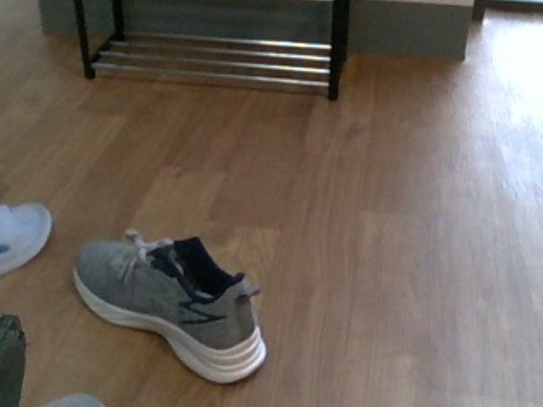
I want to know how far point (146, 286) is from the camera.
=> About 28.5 inches.
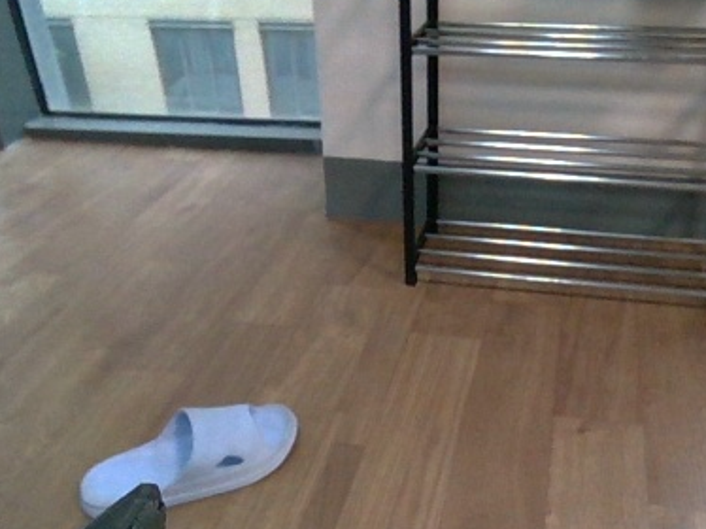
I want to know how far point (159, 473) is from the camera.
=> About 32.5 inches.
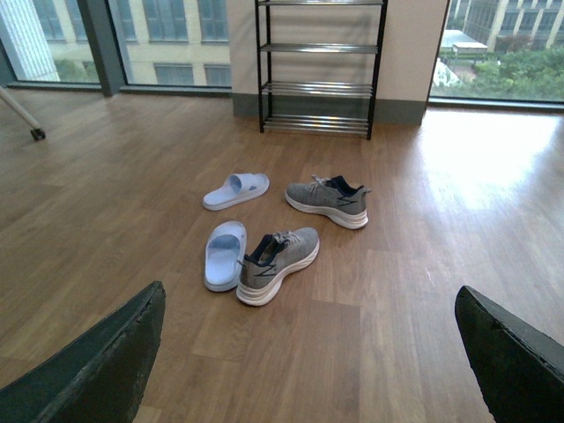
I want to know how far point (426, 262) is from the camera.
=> About 33.7 inches.
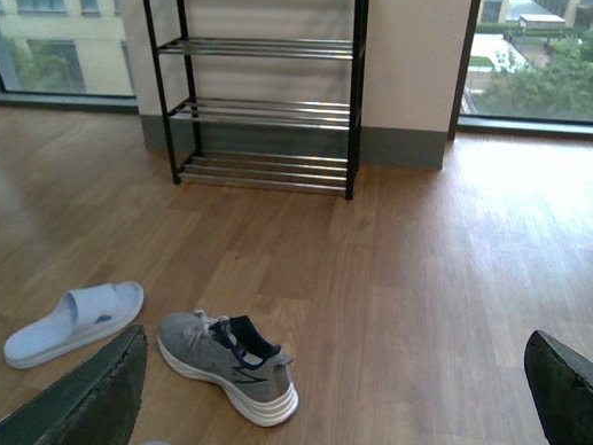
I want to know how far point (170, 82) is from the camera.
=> About 53.2 inches.
